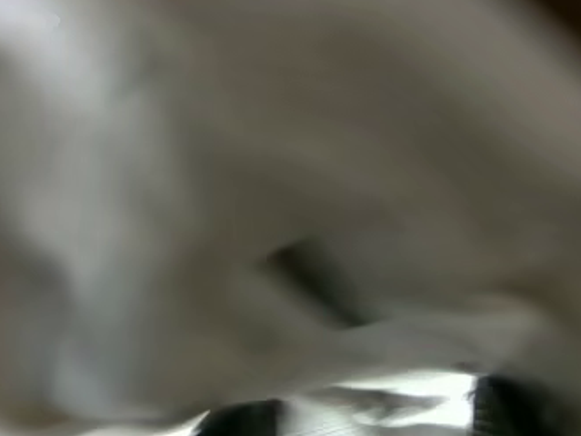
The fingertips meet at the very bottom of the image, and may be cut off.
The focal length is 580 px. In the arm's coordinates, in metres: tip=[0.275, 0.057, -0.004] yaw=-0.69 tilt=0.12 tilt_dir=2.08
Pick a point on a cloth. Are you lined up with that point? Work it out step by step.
Cloth: at (158, 85)
Where the gripper would land: (377, 393)
Gap right in the picture ≈ -0.033 m
Gap up in the picture ≈ 0.054 m
Picture right, in the arm's axes = (cos(yaw), sin(yaw)) = (cos(-0.69), sin(-0.69)) = (0.771, -0.637)
Picture up, in the arm's axes = (-sin(yaw), cos(yaw)) = (0.637, 0.771)
Move = gap right × picture right + gap up × picture up = -0.033 × (0.771, -0.637) + 0.054 × (0.637, 0.771) = (0.009, 0.063) m
New position = tip + move = (0.275, 0.057) + (0.009, 0.063) = (0.284, 0.120) m
Distance to move = √(0.009² + 0.063²) = 0.064 m
Lined up (within 0.02 m)? 0.064 ≥ 0.02, so no
